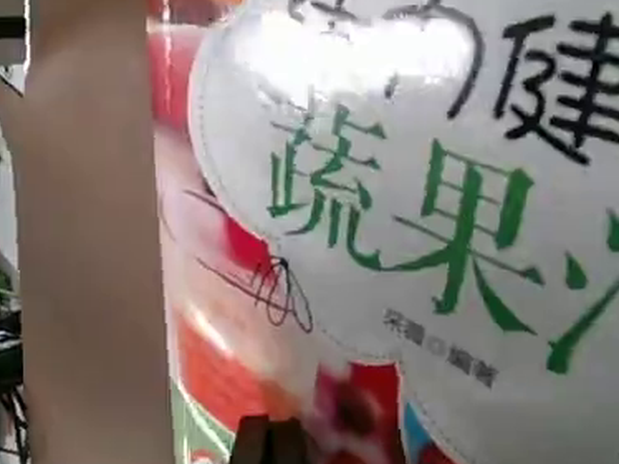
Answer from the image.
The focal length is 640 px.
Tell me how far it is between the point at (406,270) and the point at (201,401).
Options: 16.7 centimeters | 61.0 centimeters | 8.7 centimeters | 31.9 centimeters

8.7 centimeters

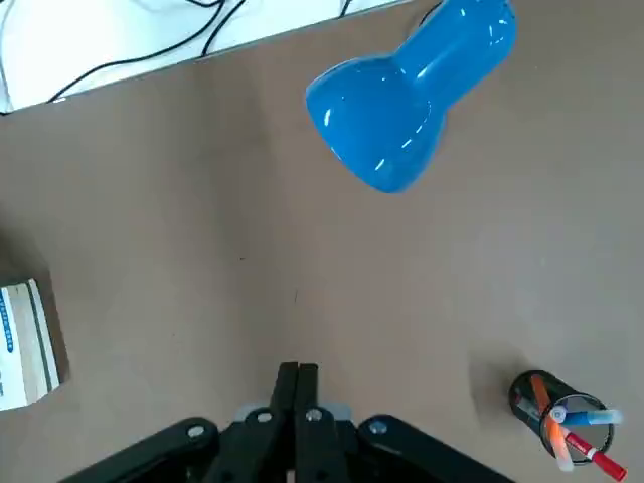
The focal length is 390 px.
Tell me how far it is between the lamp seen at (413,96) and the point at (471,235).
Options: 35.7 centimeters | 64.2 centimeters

35.7 centimeters

